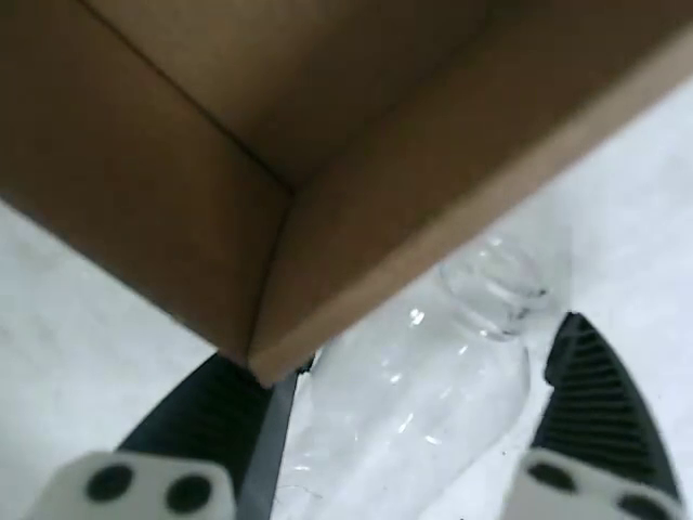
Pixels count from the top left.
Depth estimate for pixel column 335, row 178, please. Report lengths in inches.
3.9
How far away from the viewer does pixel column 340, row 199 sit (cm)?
8.9
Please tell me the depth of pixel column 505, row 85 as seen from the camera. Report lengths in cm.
7.1
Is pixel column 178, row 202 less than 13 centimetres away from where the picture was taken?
yes
